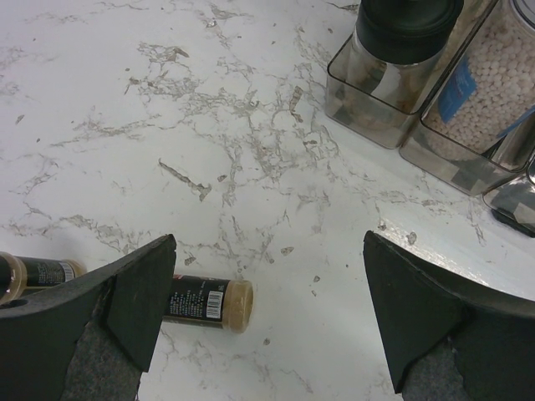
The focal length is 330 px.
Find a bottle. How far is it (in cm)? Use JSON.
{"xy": [214, 302], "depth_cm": 23.8}
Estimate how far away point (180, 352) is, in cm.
26.6
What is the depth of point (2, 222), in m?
0.32
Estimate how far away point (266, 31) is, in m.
0.34
